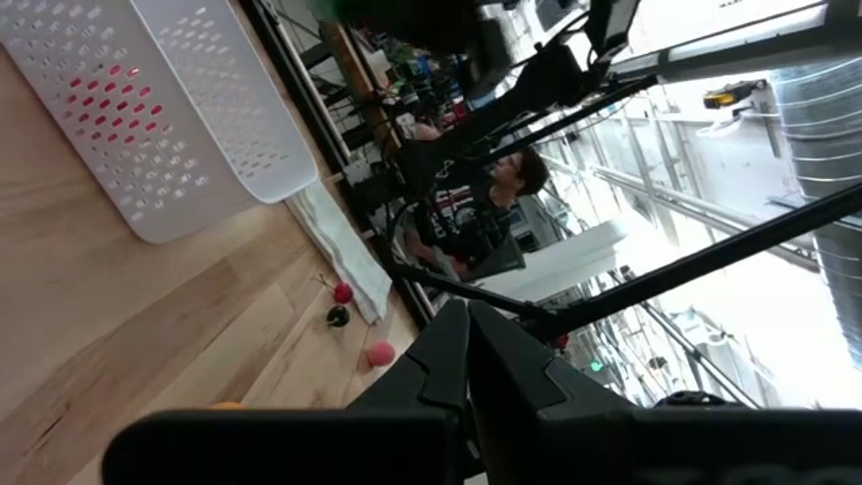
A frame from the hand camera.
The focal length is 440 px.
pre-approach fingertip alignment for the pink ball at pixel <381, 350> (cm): left 7, down 24
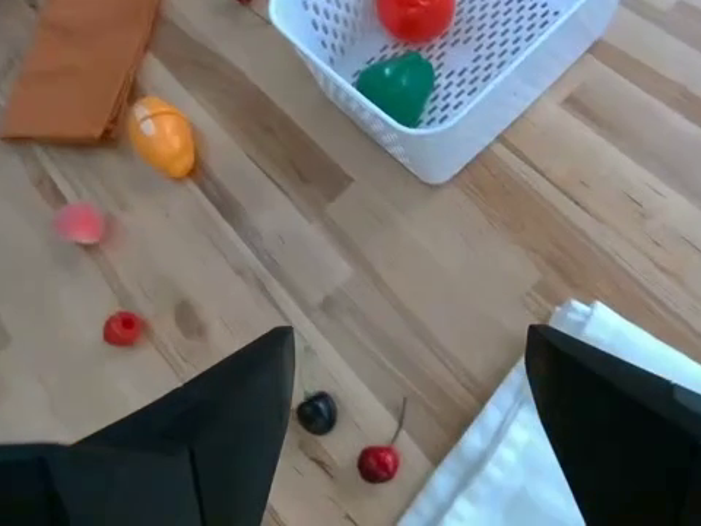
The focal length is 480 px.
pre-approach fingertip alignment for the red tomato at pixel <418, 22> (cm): right 2, up 10
